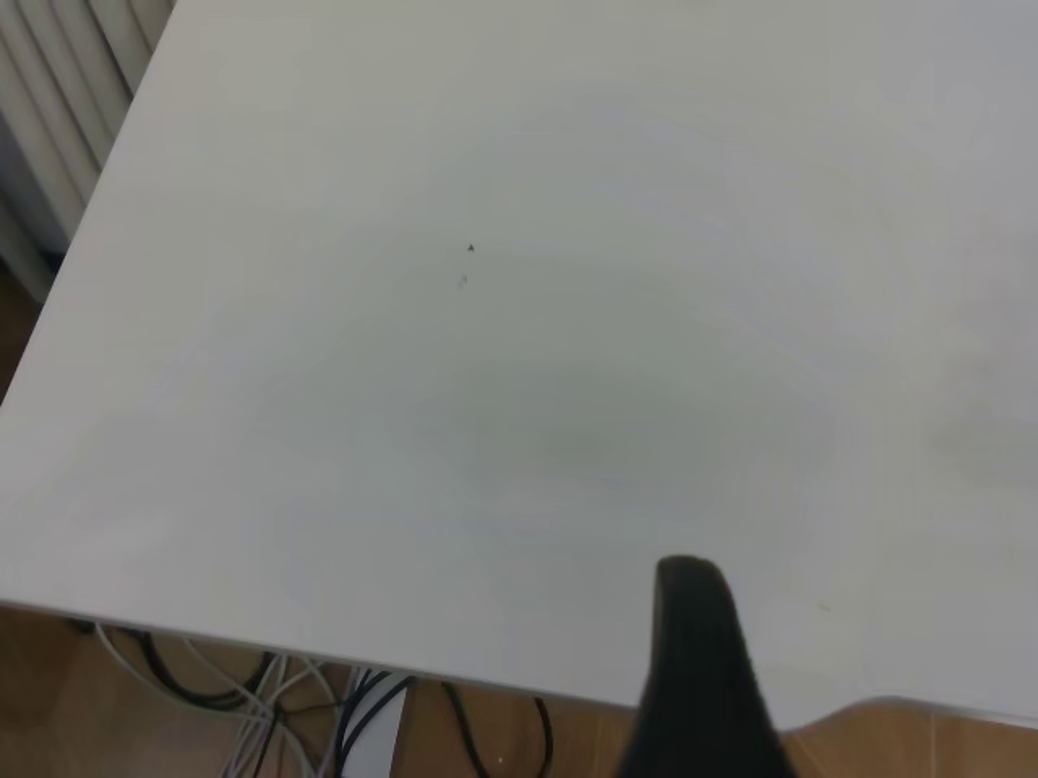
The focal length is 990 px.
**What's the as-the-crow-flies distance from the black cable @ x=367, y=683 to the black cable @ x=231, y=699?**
236 mm.

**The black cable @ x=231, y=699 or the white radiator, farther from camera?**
The black cable.

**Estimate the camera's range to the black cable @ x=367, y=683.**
1597 mm.

